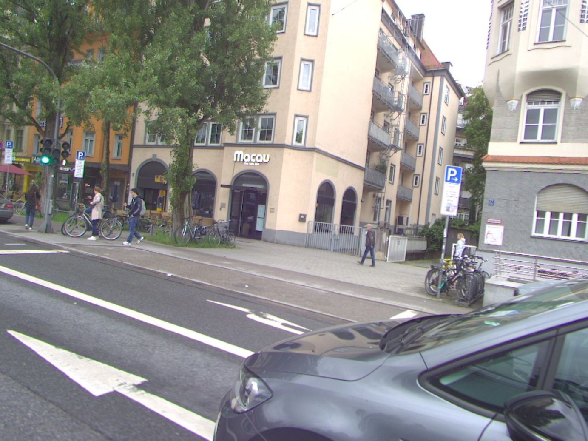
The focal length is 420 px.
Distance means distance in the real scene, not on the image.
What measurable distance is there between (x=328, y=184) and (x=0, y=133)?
115ft

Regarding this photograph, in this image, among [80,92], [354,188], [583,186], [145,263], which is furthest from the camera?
[354,188]

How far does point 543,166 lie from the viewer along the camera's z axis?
16967 mm

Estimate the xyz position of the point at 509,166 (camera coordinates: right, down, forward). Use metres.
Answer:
(9.13, -2.20, 17.60)

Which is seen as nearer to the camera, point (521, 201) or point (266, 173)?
point (521, 201)

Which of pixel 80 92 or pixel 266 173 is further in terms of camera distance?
pixel 266 173

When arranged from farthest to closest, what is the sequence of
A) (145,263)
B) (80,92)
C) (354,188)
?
(354,188) → (80,92) → (145,263)

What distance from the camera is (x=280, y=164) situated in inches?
899

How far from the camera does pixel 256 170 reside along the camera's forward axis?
23.7 meters

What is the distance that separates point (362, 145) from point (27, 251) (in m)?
21.6

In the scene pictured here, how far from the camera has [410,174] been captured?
42240 mm

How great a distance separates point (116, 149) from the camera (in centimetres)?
3239

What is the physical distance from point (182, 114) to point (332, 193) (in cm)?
1326

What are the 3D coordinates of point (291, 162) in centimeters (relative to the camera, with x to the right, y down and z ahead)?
(-12, -308, 2304)

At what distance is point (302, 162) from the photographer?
23.1m

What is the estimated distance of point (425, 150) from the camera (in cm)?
4156

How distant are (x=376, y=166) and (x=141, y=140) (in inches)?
701

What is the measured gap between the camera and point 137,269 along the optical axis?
968 cm

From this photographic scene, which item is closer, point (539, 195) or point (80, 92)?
point (80, 92)

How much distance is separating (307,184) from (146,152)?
45.0 ft

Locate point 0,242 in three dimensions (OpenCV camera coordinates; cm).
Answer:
(-793, 56, 1145)

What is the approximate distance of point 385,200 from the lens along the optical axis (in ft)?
118

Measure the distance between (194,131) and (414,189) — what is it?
31986 millimetres
